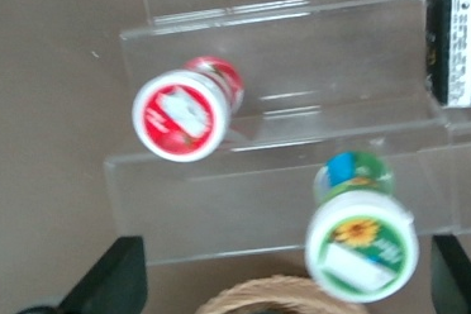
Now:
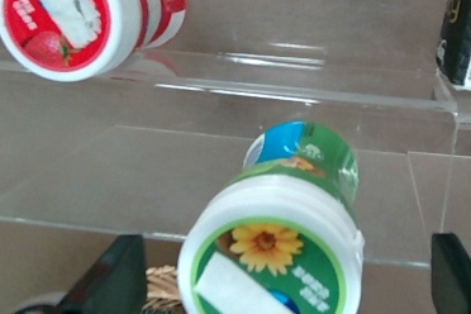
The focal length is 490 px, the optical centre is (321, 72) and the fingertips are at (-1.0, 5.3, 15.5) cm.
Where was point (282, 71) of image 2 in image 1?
[320, 117]
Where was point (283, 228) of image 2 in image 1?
[364, 220]
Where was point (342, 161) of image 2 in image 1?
[380, 171]
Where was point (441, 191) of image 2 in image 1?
[449, 178]
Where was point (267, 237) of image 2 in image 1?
[356, 227]
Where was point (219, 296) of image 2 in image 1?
[336, 267]
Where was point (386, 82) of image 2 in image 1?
[395, 110]
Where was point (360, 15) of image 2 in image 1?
[365, 65]
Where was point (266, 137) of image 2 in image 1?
[329, 168]
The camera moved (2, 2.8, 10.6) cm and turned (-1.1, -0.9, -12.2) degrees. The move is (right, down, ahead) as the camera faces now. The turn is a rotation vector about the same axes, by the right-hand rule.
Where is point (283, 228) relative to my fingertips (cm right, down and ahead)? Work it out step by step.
In image 1: (364, 220)
Lens distortion: small
Corrected for the turn = (364, 220) rotated by (1.1, 0.9, 12.2) degrees = (340, 217)
Parallax in x = 340 − 283 = 57 px
Pixels from centre = 340 − 321 = 19 px
Depth = (focal length × move right − pixels from centre × move ahead) ÷ parallax = (490 × 2 − 19 × 10.6) ÷ 57 = (980 − 201.4) ÷ 57 = 778.6 ÷ 57 = 13.7 cm
Right of the camera = (x − centre x) × depth ÷ focal length = (283 − 321) × 13.7 ÷ 490 = -1.1 cm
Down from the camera = (y − centre y) × depth ÷ focal length = (228 − 72) × 13.7 ÷ 490 = 4.4 cm
Offset = (right, down, depth) − fingertips = (-1.1, 4.4, 13.7) − (-1.0, 5.3, 15.5) = (-0.1, -0.9, -1.8) cm
If I closed now, would that point be between the fingertips? maybe
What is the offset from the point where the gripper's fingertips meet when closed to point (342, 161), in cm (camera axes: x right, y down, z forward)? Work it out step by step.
In image 1: (380, 171)
Lens distortion: small
Corrected for the turn = (380, 171) rotated by (1.1, 0.9, 12.2) degrees = (366, 172)
Parallax in x = 366 − 342 = 24 px
Pixels from centre = 366 − 321 = 45 px
Depth = (focal length × move right − pixels from centre × move ahead) ÷ parallax = (490 × 2 − 45 × 10.6) ÷ 24 = (980 − 477) ÷ 24 = 503 ÷ 24 = 21.0 cm
Right of the camera = (x − centre x) × depth ÷ focal length = (342 − 321) × 21.0 ÷ 490 = 0.9 cm
Down from the camera = (y − centre y) × depth ÷ focal length = (161 − 72) × 21.0 ÷ 490 = 3.8 cm
Offset = (right, down, depth) − fingertips = (0.9, 3.8, 21.0) − (-1.0, 5.3, 15.5) = (1.9, -1.5, 5.5) cm
If I closed now, would that point be between the fingertips? no
